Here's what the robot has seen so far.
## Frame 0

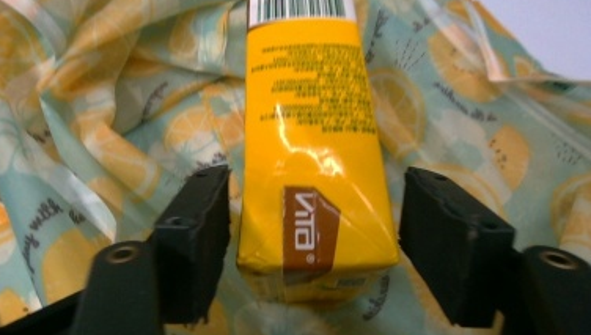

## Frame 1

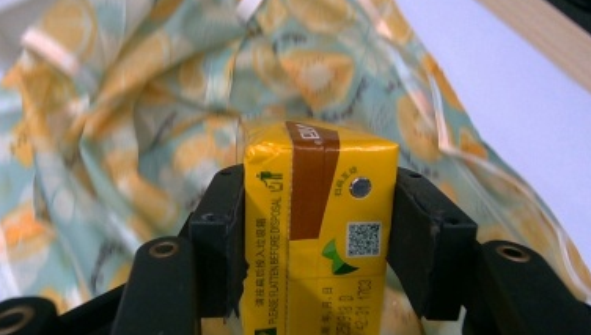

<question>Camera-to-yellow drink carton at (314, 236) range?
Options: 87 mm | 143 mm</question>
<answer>87 mm</answer>
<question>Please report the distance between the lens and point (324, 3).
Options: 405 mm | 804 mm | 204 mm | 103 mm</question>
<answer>204 mm</answer>
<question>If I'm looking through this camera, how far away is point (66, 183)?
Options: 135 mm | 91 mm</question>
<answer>135 mm</answer>
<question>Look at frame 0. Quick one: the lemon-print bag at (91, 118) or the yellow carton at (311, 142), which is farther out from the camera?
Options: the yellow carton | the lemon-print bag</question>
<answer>the lemon-print bag</answer>
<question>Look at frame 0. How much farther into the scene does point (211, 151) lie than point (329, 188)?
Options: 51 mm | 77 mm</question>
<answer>77 mm</answer>
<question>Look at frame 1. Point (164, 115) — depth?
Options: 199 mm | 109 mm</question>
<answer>199 mm</answer>
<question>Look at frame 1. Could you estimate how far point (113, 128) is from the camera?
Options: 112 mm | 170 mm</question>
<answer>170 mm</answer>
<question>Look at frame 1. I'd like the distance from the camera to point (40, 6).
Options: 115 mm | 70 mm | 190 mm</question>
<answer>190 mm</answer>
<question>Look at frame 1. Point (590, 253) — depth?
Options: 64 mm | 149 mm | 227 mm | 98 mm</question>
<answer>227 mm</answer>
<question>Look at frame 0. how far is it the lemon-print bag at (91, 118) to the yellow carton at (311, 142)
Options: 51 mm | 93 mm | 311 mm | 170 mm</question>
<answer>93 mm</answer>
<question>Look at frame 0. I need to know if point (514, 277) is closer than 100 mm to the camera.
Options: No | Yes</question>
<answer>Yes</answer>
